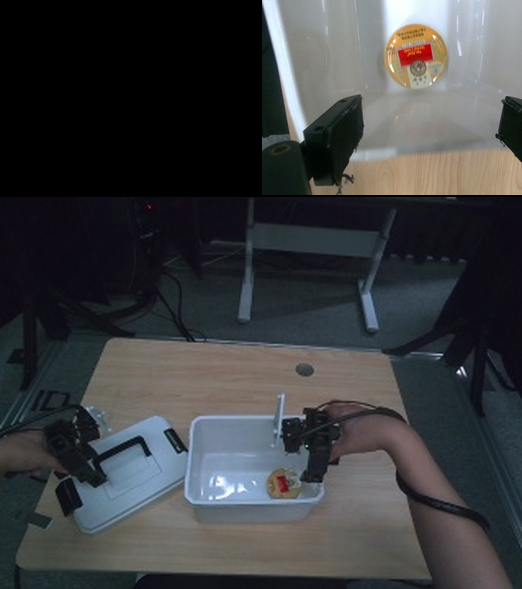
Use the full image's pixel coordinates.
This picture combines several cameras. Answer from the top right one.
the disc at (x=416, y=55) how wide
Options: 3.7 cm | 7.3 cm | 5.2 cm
7.3 cm
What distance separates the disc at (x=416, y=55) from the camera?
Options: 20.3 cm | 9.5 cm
20.3 cm
